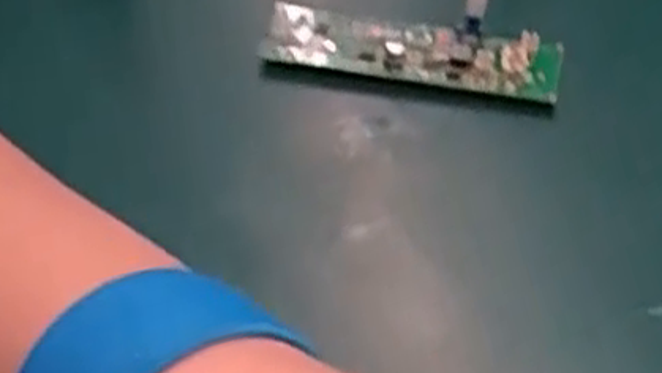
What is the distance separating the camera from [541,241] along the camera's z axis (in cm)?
28.3

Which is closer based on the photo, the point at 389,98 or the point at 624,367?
the point at 624,367

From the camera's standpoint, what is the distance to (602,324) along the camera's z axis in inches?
10.76

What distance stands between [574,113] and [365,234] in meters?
0.07

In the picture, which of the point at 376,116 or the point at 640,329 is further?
the point at 376,116

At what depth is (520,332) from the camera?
0.895 feet

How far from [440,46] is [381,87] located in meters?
0.02

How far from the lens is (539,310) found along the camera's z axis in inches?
10.82

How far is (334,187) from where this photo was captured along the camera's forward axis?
11.63 inches

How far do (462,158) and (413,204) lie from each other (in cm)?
1.9

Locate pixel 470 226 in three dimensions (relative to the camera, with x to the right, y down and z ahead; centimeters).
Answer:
(3.6, 1.0, 28.4)

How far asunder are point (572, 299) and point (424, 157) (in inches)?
2.14

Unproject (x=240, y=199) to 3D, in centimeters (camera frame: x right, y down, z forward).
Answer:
(-2.5, 0.4, 30.4)

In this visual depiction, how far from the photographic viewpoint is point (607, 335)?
0.893 feet

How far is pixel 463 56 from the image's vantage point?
303 millimetres

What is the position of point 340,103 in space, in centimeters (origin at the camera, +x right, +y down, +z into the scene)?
(0.3, -2.3, 31.0)

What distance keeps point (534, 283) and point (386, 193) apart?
0.04 metres

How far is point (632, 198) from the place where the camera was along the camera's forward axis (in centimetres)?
29.5

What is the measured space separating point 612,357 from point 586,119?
7.2cm

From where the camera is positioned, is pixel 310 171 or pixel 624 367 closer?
pixel 624 367

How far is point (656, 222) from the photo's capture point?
292 millimetres
